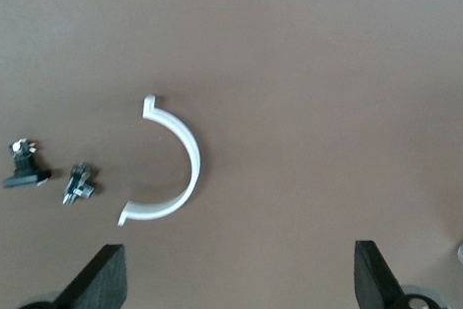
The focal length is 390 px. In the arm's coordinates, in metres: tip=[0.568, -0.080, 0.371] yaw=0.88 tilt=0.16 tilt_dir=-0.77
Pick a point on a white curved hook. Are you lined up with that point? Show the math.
White curved hook: at (137, 211)
Going straight down, the gripper lands at: (262, 84)
Gap right in the picture ≈ -0.184 m
Gap up in the picture ≈ -0.181 m
Picture right, in the arm's axes = (cos(yaw), sin(yaw)) = (cos(0.88), sin(0.88)) = (0.637, 0.771)
Picture up, in the arm's axes = (-sin(yaw), cos(yaw)) = (-0.771, 0.637)
Move = gap right × picture right + gap up × picture up = -0.184 × (0.637, 0.771) + (-0.181) × (-0.771, 0.637) = (0.022, -0.257) m
Target = tip + move = (0.568, -0.080) + (0.022, -0.257) = (0.590, -0.337) m
Length of the move = √(0.022² + (-0.257)²) = 0.258 m
Lined up (within 0.02 m)? 0.258 ≥ 0.02, so no
